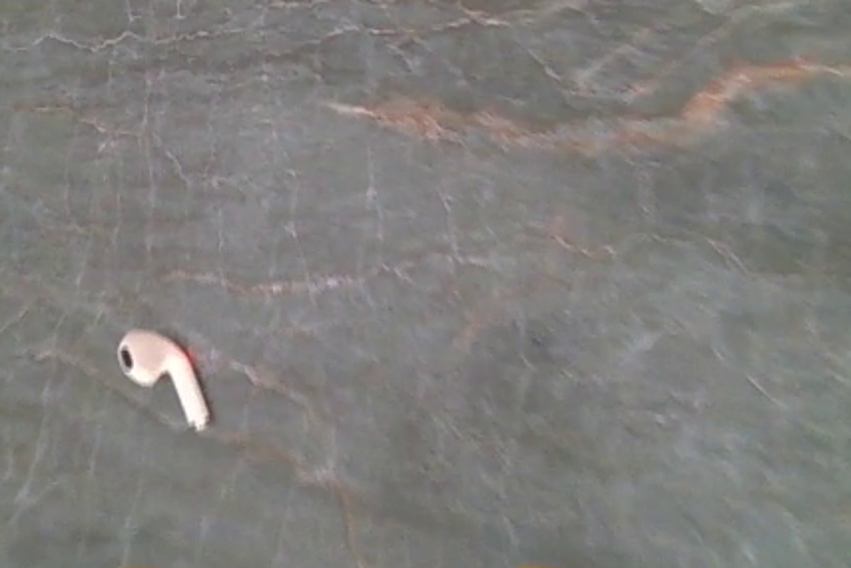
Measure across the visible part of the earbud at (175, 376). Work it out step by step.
True size ≈ 3.0 cm
Edge pixels: (123, 336), (207, 401)
Size in the image = sqrt((207 - 123)^2 + (401 - 336)^2) = 106 px
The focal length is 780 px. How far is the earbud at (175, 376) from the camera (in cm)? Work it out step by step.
Distance = focal length * true size / size in the image = 780 * 3.0 / 106 = 22.1 cm
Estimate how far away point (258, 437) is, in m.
0.221
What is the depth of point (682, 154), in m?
0.199
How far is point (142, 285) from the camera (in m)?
0.231
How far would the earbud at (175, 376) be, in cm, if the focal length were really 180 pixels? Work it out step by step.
Distance = focal length * true size / size in the image = 180 * 3.0 / 106 = 5.1 cm
